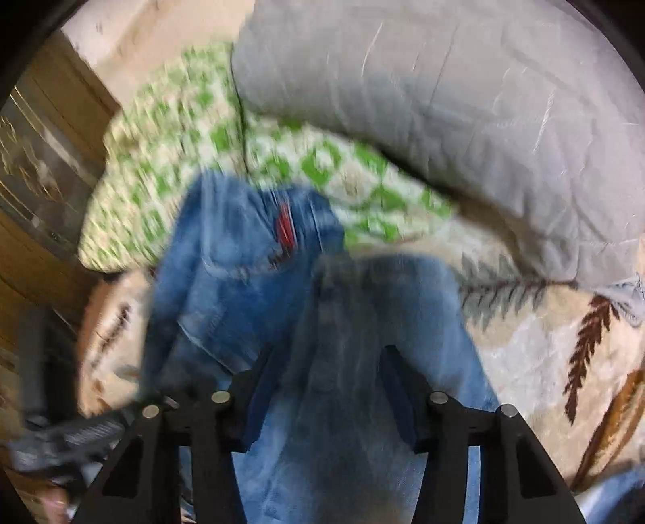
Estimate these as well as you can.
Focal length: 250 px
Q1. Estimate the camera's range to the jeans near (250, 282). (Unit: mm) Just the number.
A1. 218

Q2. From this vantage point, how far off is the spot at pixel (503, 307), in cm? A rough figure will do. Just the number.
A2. 17

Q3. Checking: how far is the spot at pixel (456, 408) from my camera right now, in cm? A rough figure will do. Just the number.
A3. 6

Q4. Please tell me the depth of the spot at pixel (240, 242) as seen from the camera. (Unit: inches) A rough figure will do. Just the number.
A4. 8

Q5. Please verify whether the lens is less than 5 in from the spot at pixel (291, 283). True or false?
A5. false

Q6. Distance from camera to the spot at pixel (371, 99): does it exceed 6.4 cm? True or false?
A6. true

